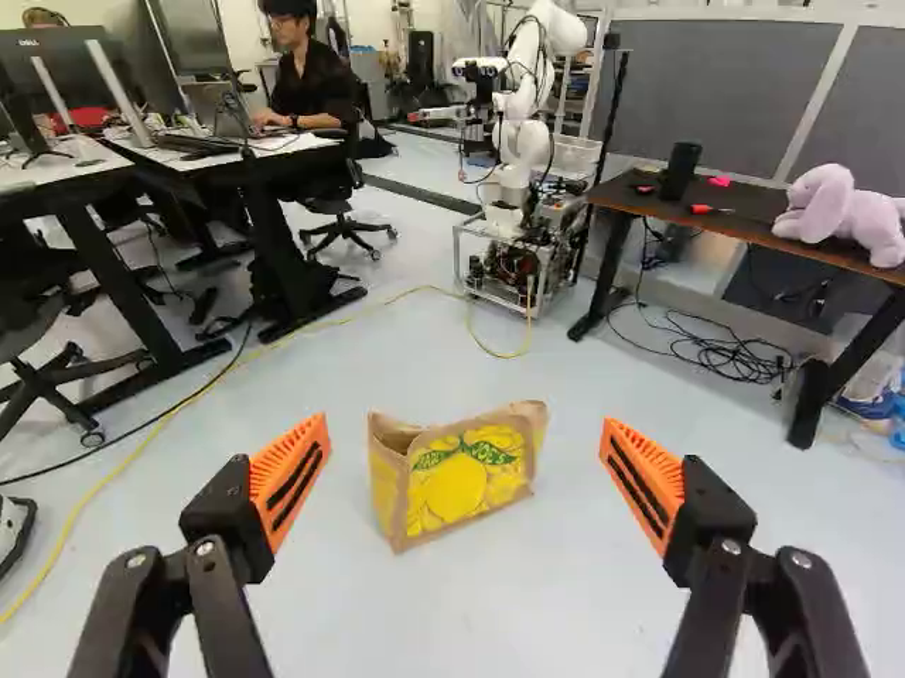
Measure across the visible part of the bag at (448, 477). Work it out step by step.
Physical size ≈ 44.7 cm
Edge pixels: (370, 484), (534, 471)
Size in the image = √((534 − 370)² + (484 − 471)²) = 165 px
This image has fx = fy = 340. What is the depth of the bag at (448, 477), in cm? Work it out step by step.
Depth = focal length × physical size / size in the image = 340 × 44.7 / 165 = 92.1 cm
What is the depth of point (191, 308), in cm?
179.7
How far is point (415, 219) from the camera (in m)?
2.776
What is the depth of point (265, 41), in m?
4.804
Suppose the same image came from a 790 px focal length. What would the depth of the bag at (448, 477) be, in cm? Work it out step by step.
Depth = focal length × physical size / size in the image = 790 × 44.7 / 165 = 214.0 cm
